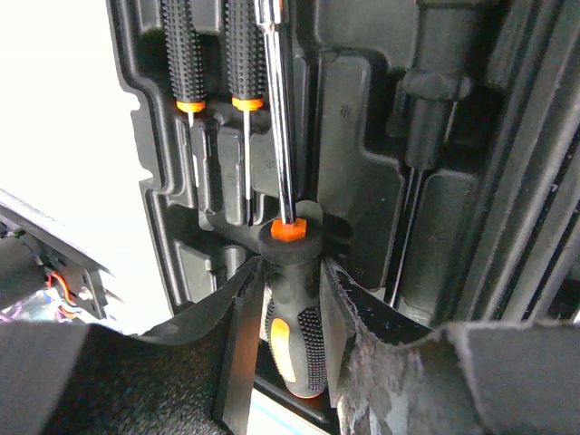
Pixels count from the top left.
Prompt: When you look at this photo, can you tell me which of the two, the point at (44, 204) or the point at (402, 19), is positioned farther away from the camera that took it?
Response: The point at (44, 204).

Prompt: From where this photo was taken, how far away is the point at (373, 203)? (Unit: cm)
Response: 11.3cm.

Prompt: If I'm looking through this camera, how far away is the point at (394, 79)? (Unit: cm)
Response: 9.8cm.

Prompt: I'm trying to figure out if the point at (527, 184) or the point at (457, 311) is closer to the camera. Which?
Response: The point at (527, 184).

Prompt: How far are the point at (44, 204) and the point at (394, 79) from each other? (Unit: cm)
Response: 34.6cm.

